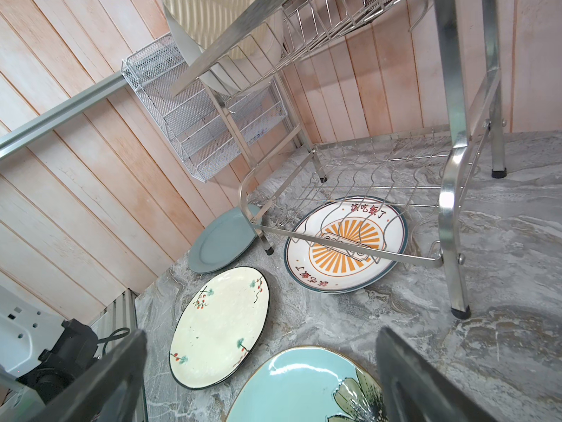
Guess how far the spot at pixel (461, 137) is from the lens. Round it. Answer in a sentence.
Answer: The camera sees the spot at pixel (461, 137) at a depth of 0.23 m.
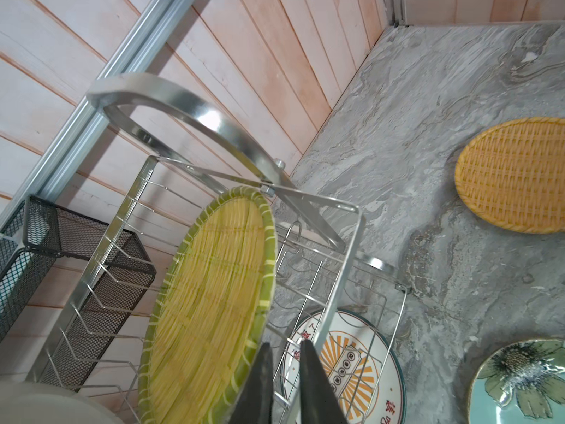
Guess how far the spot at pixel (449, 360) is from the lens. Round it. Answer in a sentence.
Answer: The camera sees the spot at pixel (449, 360) at a depth of 0.33 m.
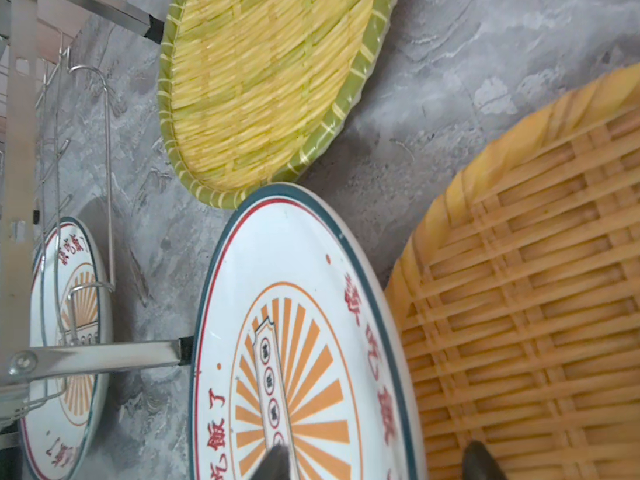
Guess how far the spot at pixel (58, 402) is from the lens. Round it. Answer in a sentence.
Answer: The camera sees the spot at pixel (58, 402) at a depth of 0.42 m.
